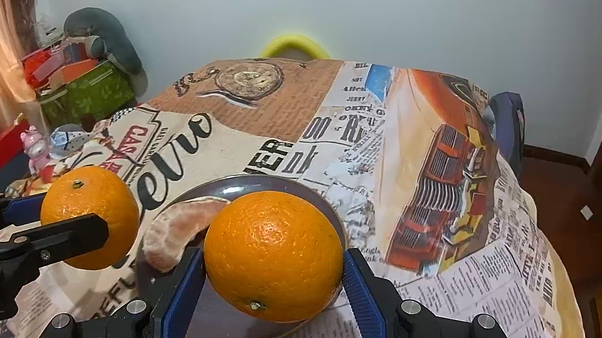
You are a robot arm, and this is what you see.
Suppose a radar at the camera lens pinged once. Would the echo off the stickered orange seen at (273, 253) arrive after the echo off the pink toy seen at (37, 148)? no
To crop the stickered orange seen at (273, 253) out of this picture while leaving the pink toy in, which edge, left or right, should the crop come from? right
Gust hitting the pink toy on its outward-facing side: would it move right or left in the photo? right
Does the stickered orange seen at (273, 253) fail to be farther from the lens than the pink toy? yes
